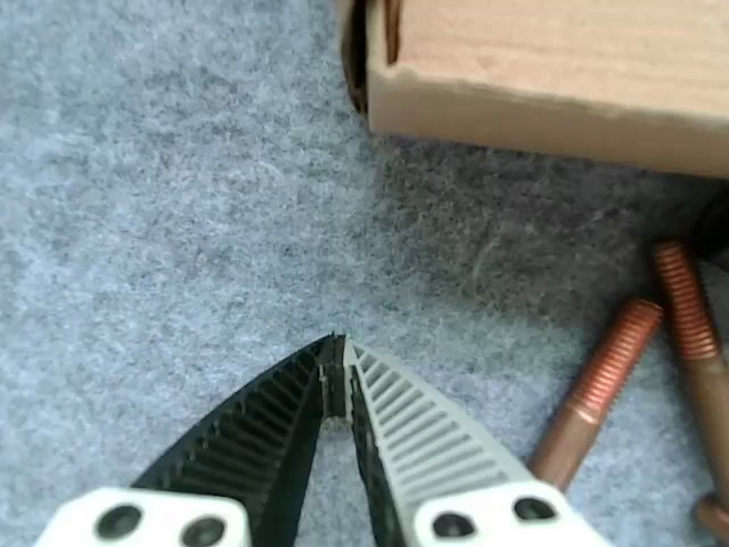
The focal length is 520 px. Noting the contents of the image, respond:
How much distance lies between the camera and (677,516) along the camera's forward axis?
0.122 metres

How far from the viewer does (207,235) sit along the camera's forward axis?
0.112 metres

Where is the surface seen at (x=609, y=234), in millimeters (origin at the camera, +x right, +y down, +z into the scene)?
(55, -7, 112)

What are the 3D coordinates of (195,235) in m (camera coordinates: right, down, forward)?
(-0.035, -0.007, 0.112)

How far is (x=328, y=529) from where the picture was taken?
122 mm

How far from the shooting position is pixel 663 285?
0.110 m

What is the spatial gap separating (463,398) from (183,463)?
0.204 ft

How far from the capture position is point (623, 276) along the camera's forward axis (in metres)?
0.113

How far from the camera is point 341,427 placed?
118 millimetres

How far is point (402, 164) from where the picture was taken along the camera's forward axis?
0.110 meters

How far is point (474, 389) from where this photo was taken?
0.384 ft

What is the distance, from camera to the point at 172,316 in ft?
0.376

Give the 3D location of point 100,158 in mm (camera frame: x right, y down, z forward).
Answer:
(-54, -23, 110)

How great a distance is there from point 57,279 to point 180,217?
0.101 ft

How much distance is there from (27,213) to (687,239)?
14.1 centimetres

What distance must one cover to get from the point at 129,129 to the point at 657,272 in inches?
4.56

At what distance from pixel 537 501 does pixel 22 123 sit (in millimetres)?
121

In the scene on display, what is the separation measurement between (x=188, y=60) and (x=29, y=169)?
4.1 centimetres
